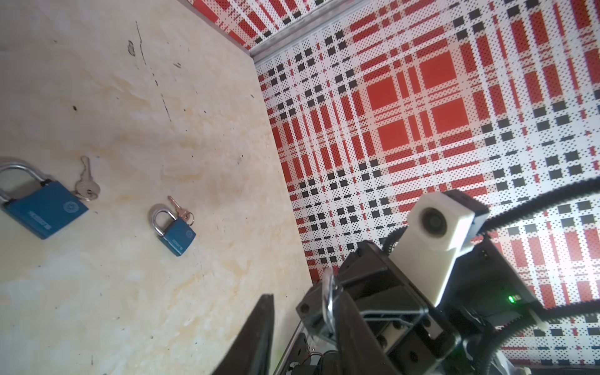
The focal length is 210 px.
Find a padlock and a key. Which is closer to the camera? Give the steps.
Padlock: pixel (178, 236), depth ≈ 28.4 cm
Key: pixel (86, 188), depth ≈ 21.9 cm
Depths: 21.9 < 28.4
Closer to the camera: key
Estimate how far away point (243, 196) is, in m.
0.45
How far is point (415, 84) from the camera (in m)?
0.57
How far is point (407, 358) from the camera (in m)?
0.16
